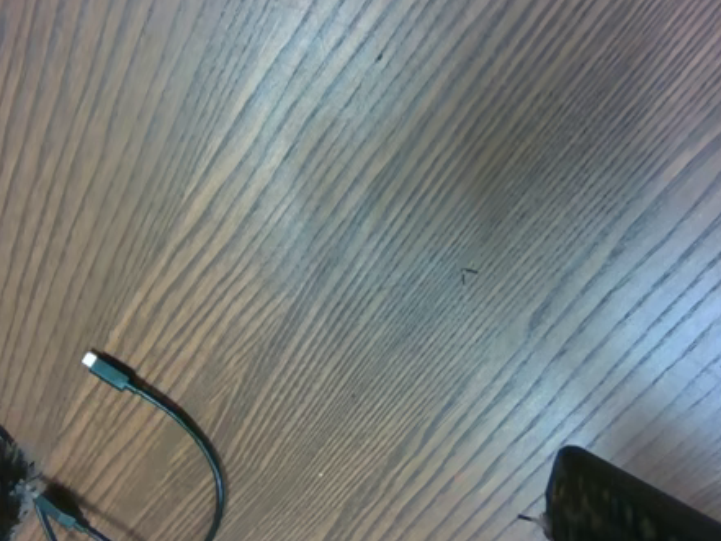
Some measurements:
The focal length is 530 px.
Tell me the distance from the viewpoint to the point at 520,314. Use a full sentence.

In camera coordinates, the point at 520,314 has a depth of 258 millimeters.

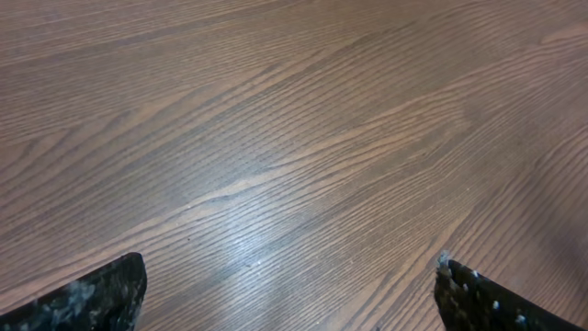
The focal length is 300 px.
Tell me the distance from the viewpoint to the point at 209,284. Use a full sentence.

In camera coordinates, the point at 209,284 has a depth of 275 millimeters.

